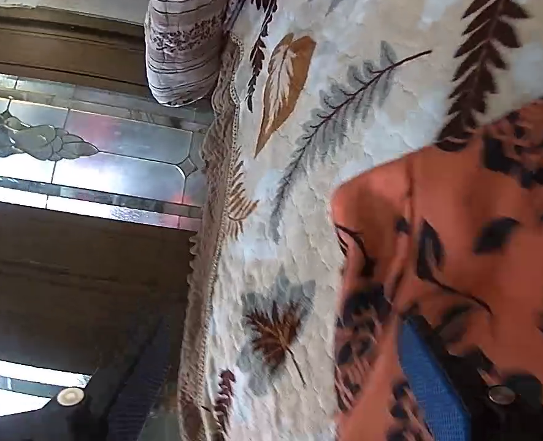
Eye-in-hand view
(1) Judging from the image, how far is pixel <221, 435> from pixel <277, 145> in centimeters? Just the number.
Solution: 39.8
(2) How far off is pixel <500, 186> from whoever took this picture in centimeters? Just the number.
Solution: 12.9
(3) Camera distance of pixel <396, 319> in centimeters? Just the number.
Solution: 16.4
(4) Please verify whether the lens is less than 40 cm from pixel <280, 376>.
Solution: Yes
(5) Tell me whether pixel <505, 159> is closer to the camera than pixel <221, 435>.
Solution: Yes
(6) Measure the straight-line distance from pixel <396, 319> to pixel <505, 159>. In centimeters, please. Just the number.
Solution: 8.7
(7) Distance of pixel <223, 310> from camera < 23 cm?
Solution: No
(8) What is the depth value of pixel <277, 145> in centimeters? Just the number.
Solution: 43.0
